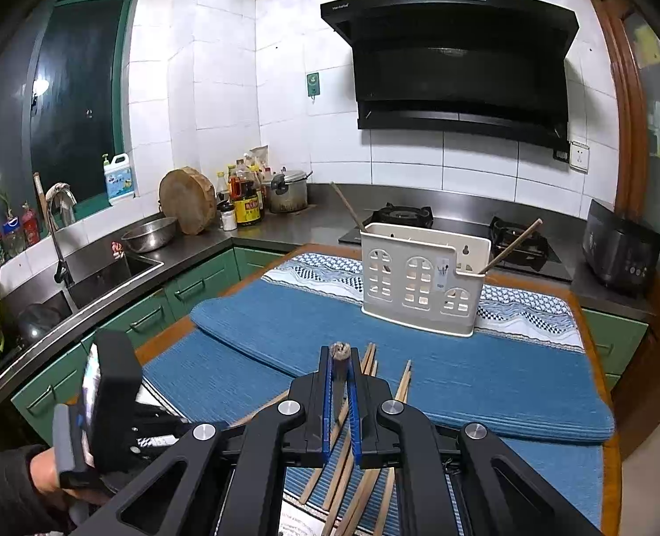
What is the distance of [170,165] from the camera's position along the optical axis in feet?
3.870

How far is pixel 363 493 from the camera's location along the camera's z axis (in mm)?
185

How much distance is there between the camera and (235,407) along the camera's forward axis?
295mm

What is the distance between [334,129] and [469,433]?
4.378 ft

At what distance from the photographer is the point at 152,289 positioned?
74.5 centimetres

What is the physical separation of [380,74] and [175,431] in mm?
1231

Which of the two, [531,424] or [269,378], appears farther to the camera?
[269,378]

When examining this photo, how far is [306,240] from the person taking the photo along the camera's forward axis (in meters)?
0.907

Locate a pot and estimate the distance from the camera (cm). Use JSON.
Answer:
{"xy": [288, 193], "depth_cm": 120.6}

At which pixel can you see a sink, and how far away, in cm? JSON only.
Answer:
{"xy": [103, 275], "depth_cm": 84.6}

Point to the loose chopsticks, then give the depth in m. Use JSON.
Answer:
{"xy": [344, 476], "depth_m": 0.203}

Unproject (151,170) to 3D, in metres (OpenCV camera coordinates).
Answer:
(-0.894, -0.506, 1.094)

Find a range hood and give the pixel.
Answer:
(460, 62)

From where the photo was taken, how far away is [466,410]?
25.1cm

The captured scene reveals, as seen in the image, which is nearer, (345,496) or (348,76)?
(345,496)

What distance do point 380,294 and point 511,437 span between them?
288 mm

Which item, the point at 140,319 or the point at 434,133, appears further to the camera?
the point at 434,133

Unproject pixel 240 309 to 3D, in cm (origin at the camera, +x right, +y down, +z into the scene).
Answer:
(-16.8, 7.5, 48.5)

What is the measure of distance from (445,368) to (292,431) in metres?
0.315

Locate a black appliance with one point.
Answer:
(623,248)

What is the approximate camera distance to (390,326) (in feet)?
1.370

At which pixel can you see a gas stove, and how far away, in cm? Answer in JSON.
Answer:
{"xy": [403, 217], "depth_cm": 92.8}

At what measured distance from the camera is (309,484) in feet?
0.653
